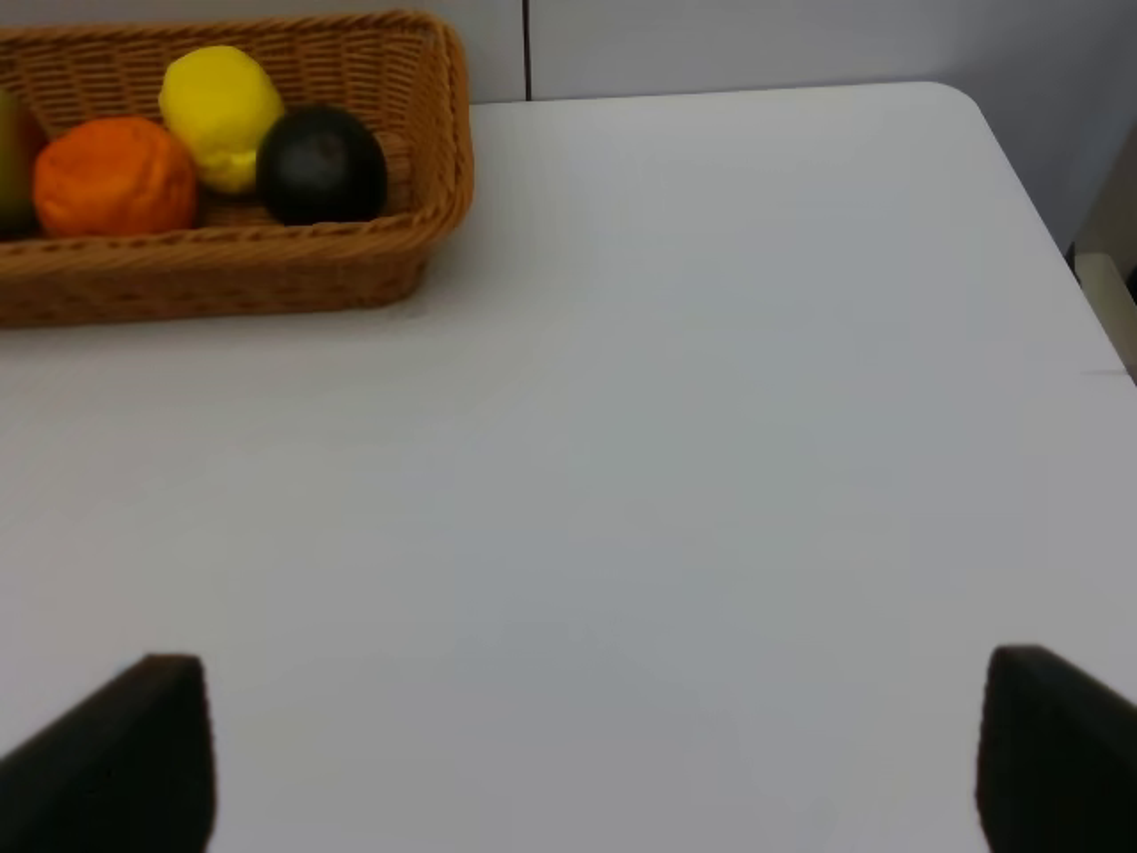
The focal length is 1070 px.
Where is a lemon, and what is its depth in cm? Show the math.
Pixel: (219, 112)
Edge pixels: (187, 54), (255, 160)
Size in the image = sqrt((255 - 187)^2 + (160 - 54)^2) = 126 px
Real size ≈ 6.5 cm
Distance from the camera = focal length * real size / size in the image = 1070 * 6.5 / 126 = 55.2 cm
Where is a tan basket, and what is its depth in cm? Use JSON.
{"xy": [230, 281], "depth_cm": 49.7}
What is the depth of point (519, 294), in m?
0.540
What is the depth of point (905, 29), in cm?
63.9
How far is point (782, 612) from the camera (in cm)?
41.5
